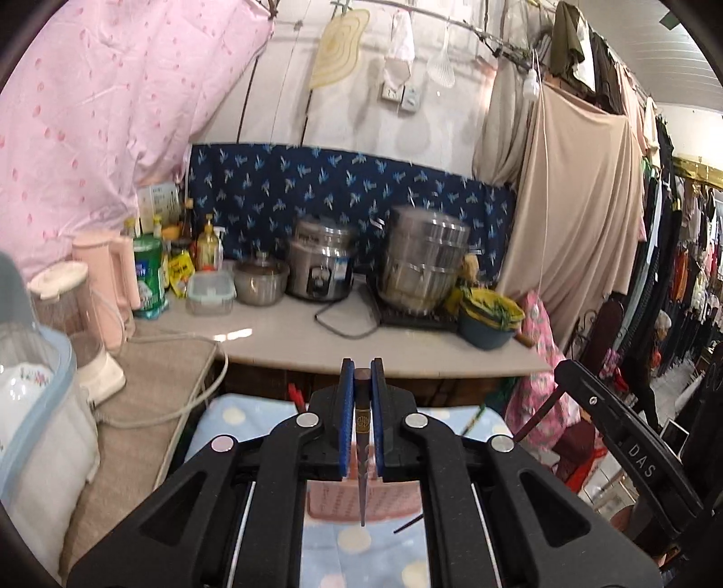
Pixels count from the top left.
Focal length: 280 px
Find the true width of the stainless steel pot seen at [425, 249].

It's about 245 millimeters across.

